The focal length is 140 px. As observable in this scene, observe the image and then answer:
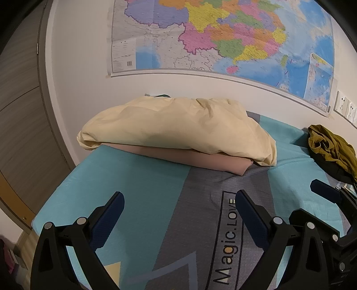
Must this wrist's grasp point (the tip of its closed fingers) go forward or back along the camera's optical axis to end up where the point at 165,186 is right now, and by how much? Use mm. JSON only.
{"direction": "forward", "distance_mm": 95}

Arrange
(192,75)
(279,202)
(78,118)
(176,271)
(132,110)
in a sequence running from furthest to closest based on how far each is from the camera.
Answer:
1. (78,118)
2. (192,75)
3. (132,110)
4. (279,202)
5. (176,271)

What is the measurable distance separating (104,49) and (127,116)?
0.43 meters

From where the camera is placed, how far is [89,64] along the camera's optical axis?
0.47 metres

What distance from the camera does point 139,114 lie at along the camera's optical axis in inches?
11.90

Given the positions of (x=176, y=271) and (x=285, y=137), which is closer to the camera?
(x=176, y=271)

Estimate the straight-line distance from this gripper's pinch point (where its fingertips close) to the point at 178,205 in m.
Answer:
0.08

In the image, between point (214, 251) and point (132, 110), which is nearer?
point (214, 251)

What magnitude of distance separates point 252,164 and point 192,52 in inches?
14.86

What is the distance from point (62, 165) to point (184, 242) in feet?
4.47

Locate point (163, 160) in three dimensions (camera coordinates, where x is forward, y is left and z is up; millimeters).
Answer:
(276, 30, -13)

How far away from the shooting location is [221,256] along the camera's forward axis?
133 mm

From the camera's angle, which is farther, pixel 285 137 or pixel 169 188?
pixel 285 137

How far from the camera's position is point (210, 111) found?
277 mm

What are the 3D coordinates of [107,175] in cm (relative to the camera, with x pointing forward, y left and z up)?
(23.8, 13.8, -4.1)

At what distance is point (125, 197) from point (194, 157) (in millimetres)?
139

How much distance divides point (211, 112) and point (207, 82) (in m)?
0.20

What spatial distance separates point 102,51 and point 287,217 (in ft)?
2.67

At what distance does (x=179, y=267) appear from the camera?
4.83 inches

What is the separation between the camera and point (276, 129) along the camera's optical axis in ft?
1.24

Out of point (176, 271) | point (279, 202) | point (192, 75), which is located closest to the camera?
point (176, 271)

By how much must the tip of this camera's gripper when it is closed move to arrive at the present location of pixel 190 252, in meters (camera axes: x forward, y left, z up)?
(0.010, -0.015, -0.087)

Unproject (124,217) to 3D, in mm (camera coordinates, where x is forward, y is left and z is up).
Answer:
(174, 80, -93)

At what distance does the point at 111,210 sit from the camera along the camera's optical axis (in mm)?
84

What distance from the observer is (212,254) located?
0.445 ft

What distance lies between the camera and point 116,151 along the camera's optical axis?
0.983 ft

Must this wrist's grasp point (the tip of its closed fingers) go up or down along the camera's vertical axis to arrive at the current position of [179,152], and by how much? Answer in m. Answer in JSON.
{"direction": "up", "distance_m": 0.038}
